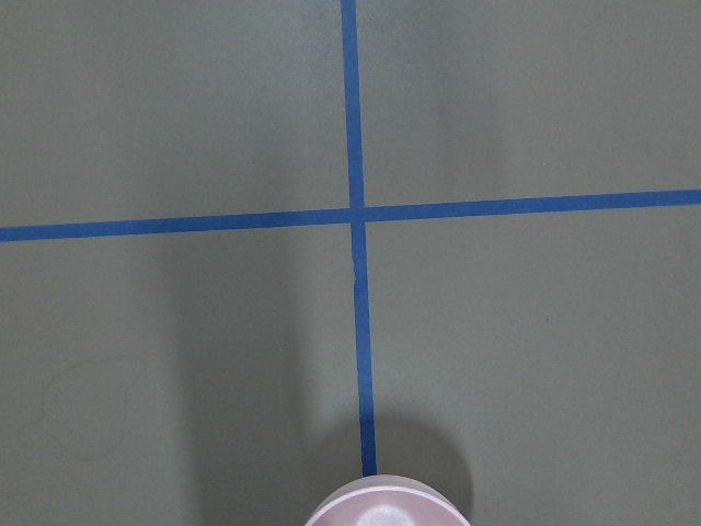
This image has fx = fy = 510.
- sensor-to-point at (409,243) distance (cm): 35
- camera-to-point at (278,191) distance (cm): 35
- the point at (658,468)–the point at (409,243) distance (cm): 23
